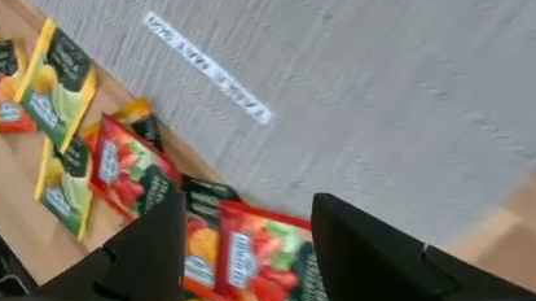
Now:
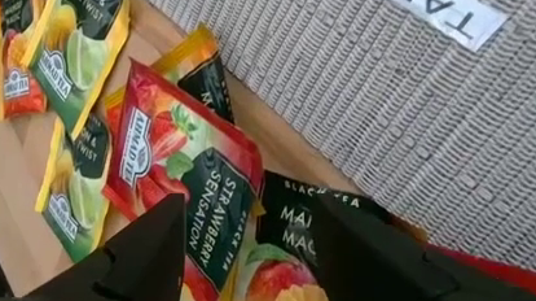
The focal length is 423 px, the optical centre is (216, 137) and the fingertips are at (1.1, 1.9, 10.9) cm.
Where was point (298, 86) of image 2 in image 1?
[195, 132]
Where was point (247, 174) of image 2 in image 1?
[173, 178]
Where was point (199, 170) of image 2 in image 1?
[148, 176]
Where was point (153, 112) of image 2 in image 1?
[118, 143]
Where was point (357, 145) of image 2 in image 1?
[222, 162]
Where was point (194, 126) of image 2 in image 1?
[143, 152]
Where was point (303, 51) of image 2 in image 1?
[196, 115]
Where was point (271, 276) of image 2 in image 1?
[189, 227]
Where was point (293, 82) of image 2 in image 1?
[192, 130]
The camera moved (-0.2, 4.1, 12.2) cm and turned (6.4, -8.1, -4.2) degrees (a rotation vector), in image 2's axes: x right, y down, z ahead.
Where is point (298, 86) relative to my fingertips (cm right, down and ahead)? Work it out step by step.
Match in image 1: (195, 132)
Lens distortion: small
Without the rotation = (195, 132) rotated by (-6.4, 8.1, 4.2) degrees = (254, 180)
Parallax in y = 180 - 86 = 94 px
Pixels from centre = 180 - 137 = 43 px
Depth = (focal length · move down - pixels from centre · move ahead) / parallax = (423 · 4.1 - 43 · 12.2) / 94 = (1734.3 - 524.6) / 94 = 1209.7 / 94 = 12.9 cm
Right of the camera = (x - centre x) · depth / focal length = (298 - 216) · 12.9 / 423 = 2.5 cm
Down from the camera = (y - centre y) · depth / focal length = (86 - 137) · 12.9 / 423 = -1.6 cm
From the fingertips = (right, down, depth) - fingertips = (2.5, -1.6, 12.9) - (1.1, 1.9, 10.9) = (1.4, -3.5, 2.0) cm
Between the fingers? no
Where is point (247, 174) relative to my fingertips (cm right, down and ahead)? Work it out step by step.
Match in image 1: (173, 178)
Lens distortion: small
Without the rotation = (173, 178) rotated by (-6.4, 8.1, 4.2) degrees = (228, 225)
Parallax in y = 225 - 174 = 51 px
Pixels from centre = 225 - 137 = 88 px
Depth = (focal length · move down - pixels from centre · move ahead) / parallax = (423 · 4.1 - 88 · 12.2) / 51 = (1734.3 - 1073.6) / 51 = 660.7 / 51 = 13.0 cm
Right of the camera = (x - centre x) · depth / focal length = (247 - 216) · 13.0 / 423 = 1.0 cm
Down from the camera = (y - centre y) · depth / focal length = (174 - 137) · 13.0 / 423 = 1.1 cm
From the fingertips = (right, down, depth) - fingertips = (1.0, 1.1, 13.0) - (1.1, 1.9, 10.9) = (-0.1, -0.8, 2.1) cm
Between the fingers? no
